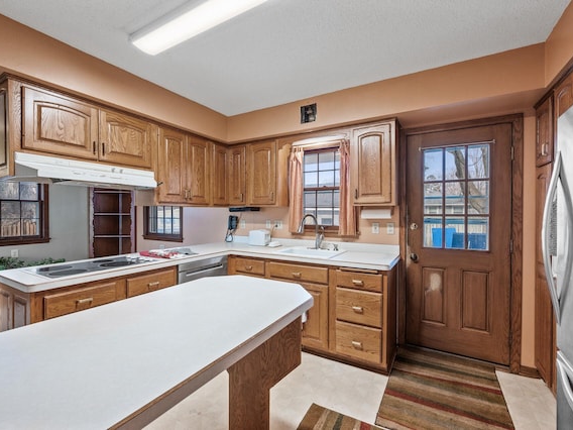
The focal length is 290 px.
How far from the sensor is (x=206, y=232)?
4.08 metres

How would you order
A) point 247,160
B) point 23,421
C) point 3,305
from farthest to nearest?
point 247,160
point 3,305
point 23,421

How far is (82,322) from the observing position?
1.03 meters

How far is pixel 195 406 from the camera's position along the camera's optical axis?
1989 mm

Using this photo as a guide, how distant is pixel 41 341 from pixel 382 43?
243cm

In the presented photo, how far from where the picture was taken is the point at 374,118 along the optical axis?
261cm

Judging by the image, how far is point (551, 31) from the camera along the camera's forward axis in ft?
5.95

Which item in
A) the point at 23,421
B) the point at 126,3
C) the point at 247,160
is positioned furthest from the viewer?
the point at 247,160

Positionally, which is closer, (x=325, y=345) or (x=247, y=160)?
(x=325, y=345)

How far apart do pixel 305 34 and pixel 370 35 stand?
1.47ft

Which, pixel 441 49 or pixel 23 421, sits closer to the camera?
pixel 23 421

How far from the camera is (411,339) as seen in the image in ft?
9.08

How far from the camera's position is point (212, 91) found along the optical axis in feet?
9.46

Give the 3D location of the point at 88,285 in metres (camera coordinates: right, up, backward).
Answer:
(-1.38, -0.49, -2.05)

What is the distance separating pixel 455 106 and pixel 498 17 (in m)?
0.65

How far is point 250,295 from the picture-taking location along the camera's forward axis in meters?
1.35

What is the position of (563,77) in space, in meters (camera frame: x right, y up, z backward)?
(1.76, 0.88, -1.77)

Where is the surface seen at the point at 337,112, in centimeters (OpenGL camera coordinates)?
(50, 100, -279)

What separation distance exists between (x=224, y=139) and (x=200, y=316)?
2802mm

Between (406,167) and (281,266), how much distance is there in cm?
155

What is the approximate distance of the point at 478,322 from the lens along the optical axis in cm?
249

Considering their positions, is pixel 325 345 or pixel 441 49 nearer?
pixel 441 49

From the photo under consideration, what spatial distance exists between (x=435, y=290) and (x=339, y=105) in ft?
6.52
